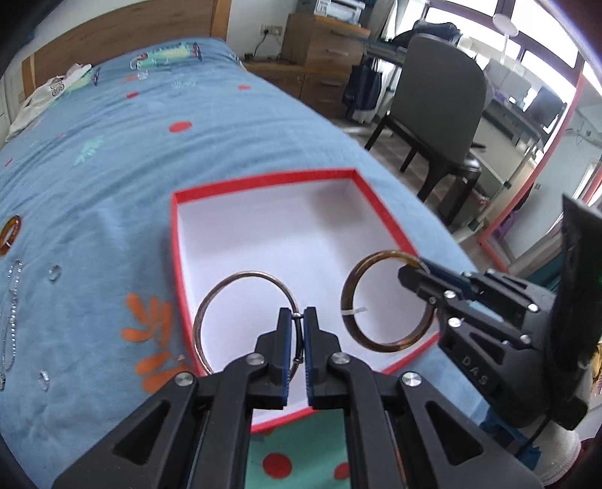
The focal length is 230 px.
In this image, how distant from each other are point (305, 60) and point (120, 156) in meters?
1.449

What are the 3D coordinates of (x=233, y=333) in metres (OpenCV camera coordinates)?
(-0.051, 0.063, 0.172)

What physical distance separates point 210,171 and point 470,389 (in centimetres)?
40.2

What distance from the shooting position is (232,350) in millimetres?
165

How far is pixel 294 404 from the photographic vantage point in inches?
5.88

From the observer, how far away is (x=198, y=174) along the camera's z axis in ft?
0.862

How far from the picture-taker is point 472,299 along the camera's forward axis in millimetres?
127

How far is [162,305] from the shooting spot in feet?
0.550

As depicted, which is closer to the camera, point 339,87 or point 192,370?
point 192,370

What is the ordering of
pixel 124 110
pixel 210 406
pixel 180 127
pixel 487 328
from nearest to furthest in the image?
pixel 210 406 → pixel 487 328 → pixel 180 127 → pixel 124 110

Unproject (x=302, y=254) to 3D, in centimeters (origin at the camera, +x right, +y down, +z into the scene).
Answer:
(0.4, 0.0, 22.4)

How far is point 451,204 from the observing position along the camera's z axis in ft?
3.507

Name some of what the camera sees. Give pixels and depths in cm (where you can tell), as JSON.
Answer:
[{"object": "thin metal bangle", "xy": [245, 274]}, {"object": "brown bangle", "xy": [388, 348]}, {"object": "red box", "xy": [175, 240], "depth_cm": 17.0}, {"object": "amber bangle", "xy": [9, 233]}, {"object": "silver chain", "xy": [11, 312]}]

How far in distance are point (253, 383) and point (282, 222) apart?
0.608ft

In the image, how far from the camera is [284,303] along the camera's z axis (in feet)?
0.638

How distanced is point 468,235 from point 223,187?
1.413 meters

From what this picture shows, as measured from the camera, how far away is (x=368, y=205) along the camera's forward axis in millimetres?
242

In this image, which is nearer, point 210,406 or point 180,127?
point 210,406
